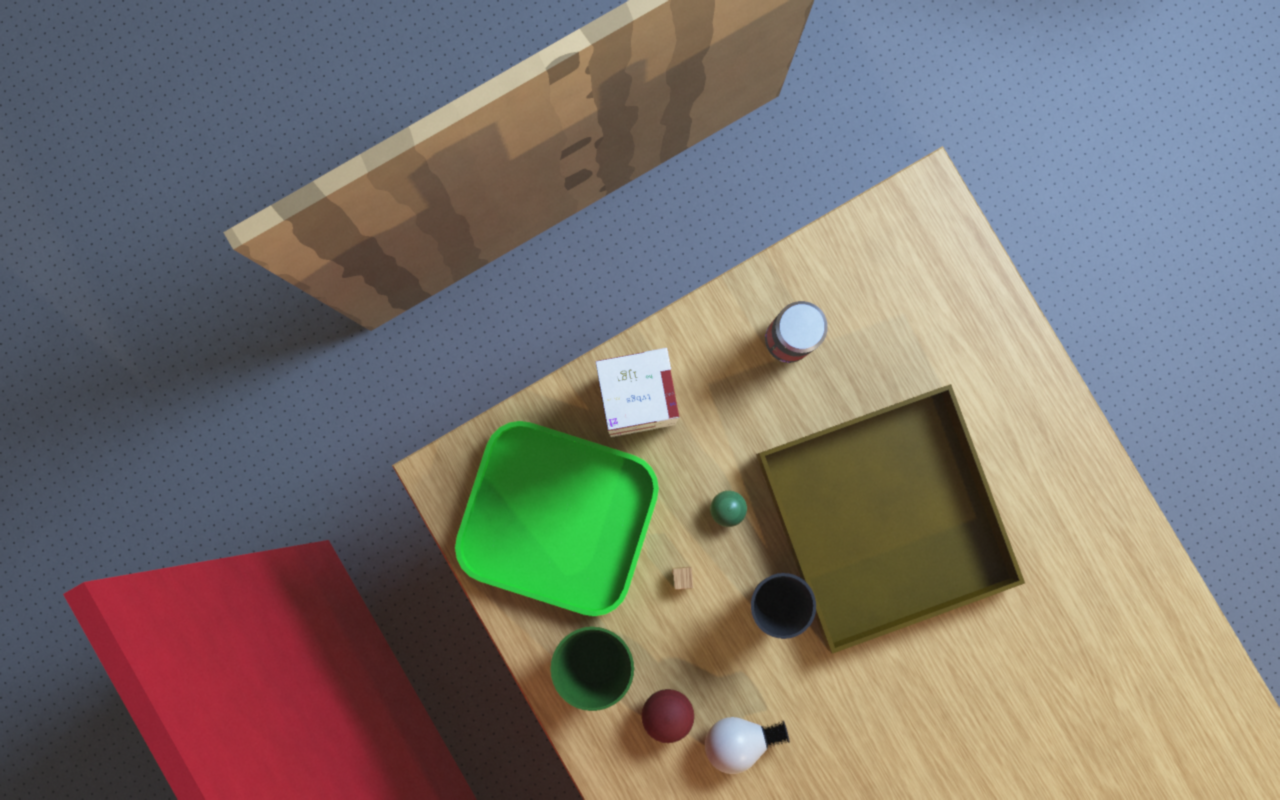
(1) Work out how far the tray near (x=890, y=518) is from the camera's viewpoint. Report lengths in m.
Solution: 1.68 metres
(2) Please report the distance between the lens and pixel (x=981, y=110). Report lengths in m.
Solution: 2.37 metres
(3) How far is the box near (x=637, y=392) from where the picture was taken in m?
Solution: 1.50 metres
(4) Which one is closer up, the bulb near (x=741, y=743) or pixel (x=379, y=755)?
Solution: the bulb near (x=741, y=743)
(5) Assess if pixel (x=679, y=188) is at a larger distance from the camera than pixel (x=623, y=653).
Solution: yes
